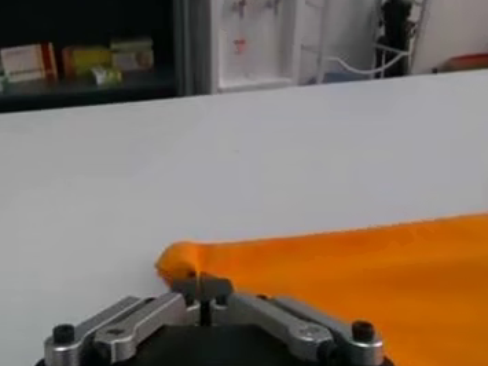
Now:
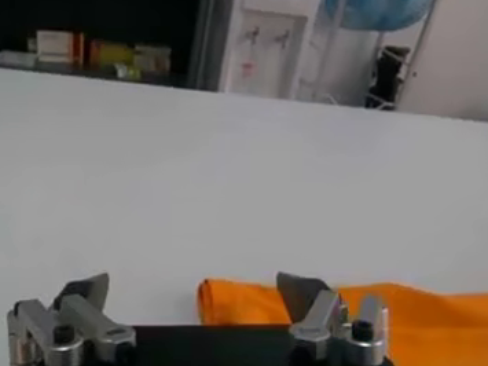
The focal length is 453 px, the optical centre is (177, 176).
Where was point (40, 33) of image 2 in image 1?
[3, 52]
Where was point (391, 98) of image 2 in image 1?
[404, 45]
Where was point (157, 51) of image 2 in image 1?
[136, 45]
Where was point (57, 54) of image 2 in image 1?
[27, 71]
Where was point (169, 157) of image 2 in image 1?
[157, 231]
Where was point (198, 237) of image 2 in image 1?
out of view
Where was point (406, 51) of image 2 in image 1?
out of view
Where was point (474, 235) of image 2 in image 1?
out of view
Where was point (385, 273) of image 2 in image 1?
out of view
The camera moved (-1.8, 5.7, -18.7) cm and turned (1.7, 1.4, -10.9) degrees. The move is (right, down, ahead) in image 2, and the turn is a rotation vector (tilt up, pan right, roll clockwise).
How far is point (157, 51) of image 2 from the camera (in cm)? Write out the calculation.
Match in image 1: (136, 45)
Lens distortion: small
Without the rotation = (136, 45) rotated by (-1.7, -1.4, 10.9) degrees = (149, 53)
Disparity in x = 149 − 157 = -8 px, too small to triangulate
Estimated depth ≈ 177.7 cm
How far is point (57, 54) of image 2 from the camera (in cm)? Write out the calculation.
Match in image 1: (27, 71)
Lens distortion: small
Without the rotation = (27, 71) rotated by (-1.7, -1.4, 10.9) degrees = (37, 57)
Disparity in x = 37 − 57 = -20 px
Pixels from centre = 37 − 177 = -140 px
Depth = (focal length × move right − pixels from centre × move ahead) ÷ disparity = (453 × (-1.8) − (-140) × (-18.7)) ÷ (-20) = (-815.4 − 2618) ÷ (-20) = -3433.4 ÷ (-20) = 171.7 cm
